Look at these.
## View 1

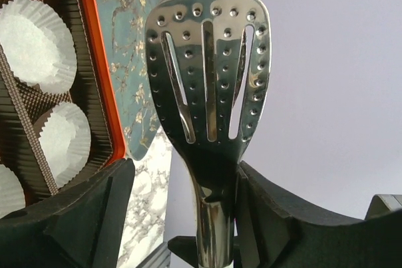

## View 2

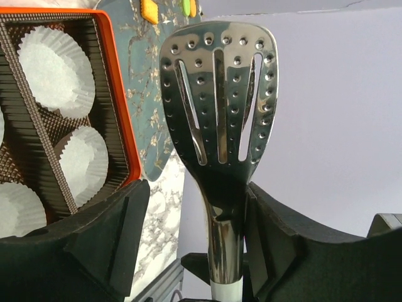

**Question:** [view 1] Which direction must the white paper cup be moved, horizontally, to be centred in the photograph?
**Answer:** Right.

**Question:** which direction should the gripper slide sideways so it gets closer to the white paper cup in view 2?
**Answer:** Left.

